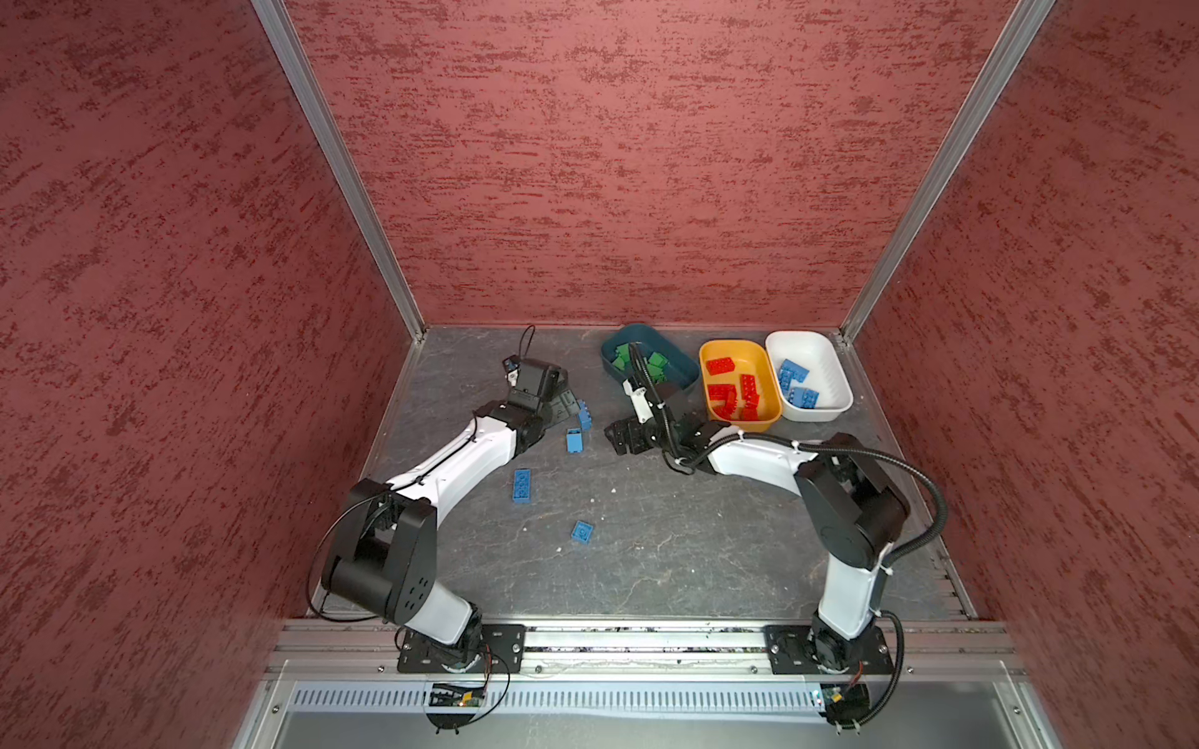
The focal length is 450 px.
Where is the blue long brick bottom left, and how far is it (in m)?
(582, 531), 0.875 m
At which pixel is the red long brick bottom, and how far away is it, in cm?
(722, 366), 112.7 cm
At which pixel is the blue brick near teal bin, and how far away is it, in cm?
(523, 479), 94.0 cm
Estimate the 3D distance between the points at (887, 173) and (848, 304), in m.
0.37
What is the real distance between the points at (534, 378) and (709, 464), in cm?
30.0
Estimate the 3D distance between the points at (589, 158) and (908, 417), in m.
0.91
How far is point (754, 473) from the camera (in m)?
0.63
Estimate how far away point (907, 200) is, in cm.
97.7
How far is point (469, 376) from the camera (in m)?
1.14
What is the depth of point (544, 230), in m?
1.03
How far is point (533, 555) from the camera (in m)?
0.86
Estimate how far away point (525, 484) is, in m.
0.93
